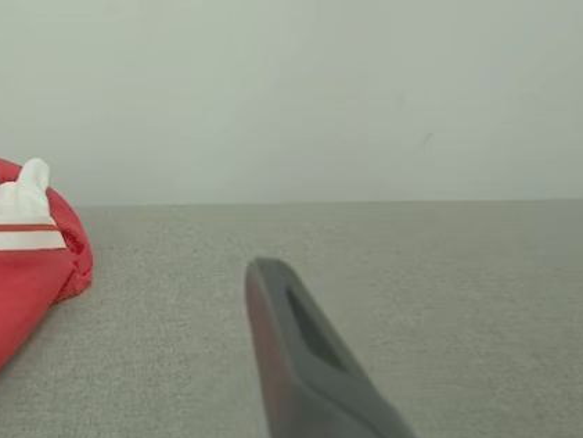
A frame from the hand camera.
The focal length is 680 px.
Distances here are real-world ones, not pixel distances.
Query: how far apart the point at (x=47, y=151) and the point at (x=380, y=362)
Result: About 421 mm apart.
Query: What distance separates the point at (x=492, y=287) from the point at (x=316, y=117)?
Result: I get 310 mm.
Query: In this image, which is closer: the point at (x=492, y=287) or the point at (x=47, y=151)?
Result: That would be the point at (x=492, y=287).
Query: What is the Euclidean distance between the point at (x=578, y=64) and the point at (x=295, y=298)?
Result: Best guess: 682 mm.
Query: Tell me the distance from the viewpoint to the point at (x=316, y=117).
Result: Roughly 676 mm from the viewpoint.
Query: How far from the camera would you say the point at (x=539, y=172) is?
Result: The depth is 749 mm.
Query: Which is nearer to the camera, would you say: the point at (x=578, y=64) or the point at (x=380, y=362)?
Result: The point at (x=380, y=362) is closest.
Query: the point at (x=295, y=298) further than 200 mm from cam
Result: Nope.
